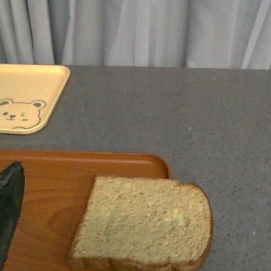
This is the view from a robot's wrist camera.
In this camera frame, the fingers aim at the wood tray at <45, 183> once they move down.
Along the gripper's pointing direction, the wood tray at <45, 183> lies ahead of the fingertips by 0.223 metres.
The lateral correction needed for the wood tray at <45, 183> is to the left.
